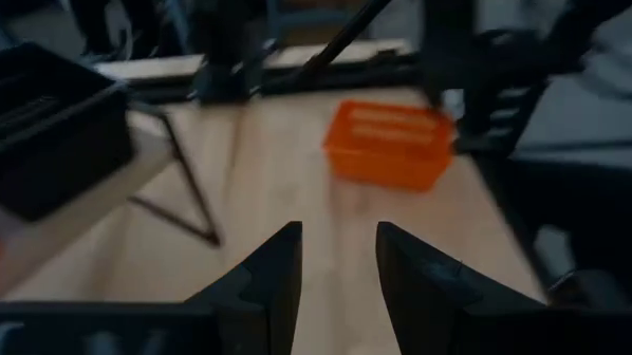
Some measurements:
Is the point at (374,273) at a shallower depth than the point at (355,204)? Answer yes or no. yes
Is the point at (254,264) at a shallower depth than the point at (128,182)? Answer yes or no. yes
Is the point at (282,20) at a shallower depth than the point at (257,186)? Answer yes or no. no
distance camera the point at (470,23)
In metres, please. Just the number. 0.347
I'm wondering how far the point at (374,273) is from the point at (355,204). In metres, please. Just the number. 0.095
